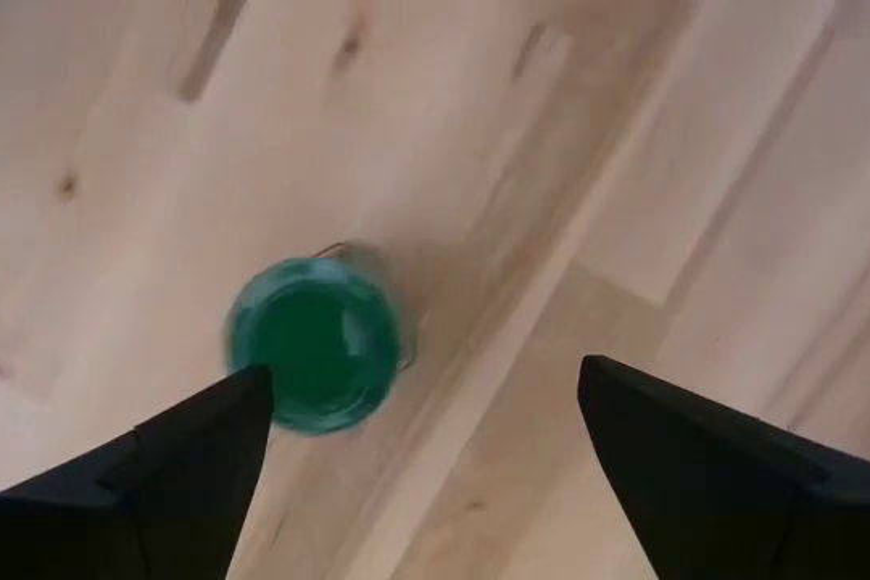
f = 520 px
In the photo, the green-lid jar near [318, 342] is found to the left of the gripper.
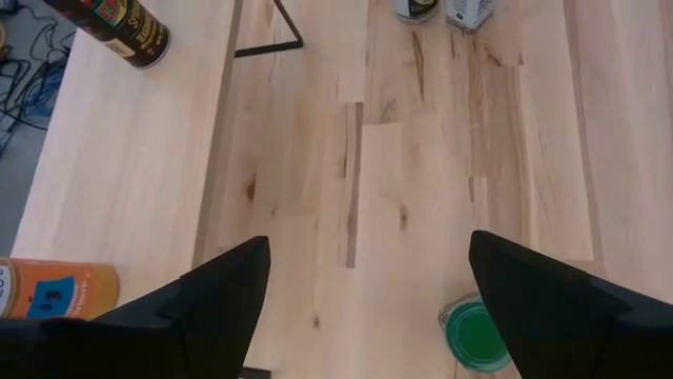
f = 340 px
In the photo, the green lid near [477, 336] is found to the right of the gripper.
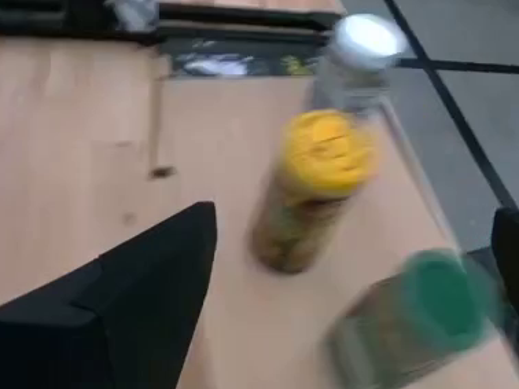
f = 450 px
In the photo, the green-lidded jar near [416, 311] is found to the right of the gripper.
